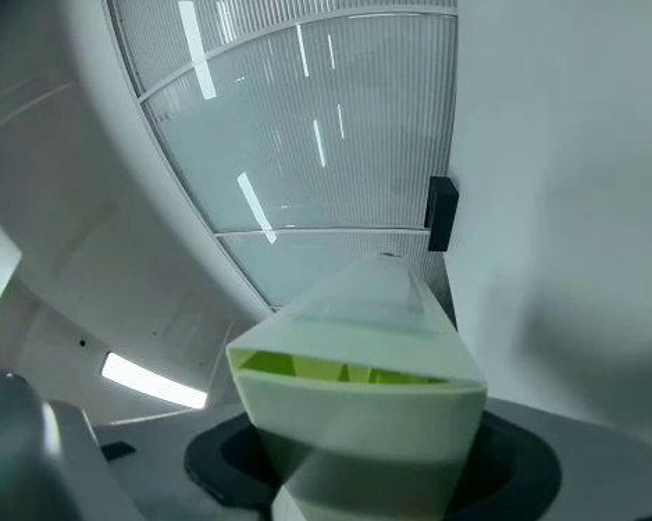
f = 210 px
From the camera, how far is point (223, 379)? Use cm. about 260.5 centimeters
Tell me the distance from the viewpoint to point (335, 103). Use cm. about 79.5 centimeters
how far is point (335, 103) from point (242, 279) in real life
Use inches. about 68.1 inches
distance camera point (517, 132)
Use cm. about 25.1 centimeters
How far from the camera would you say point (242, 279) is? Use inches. about 80.8 inches
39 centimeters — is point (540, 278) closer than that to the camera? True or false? true
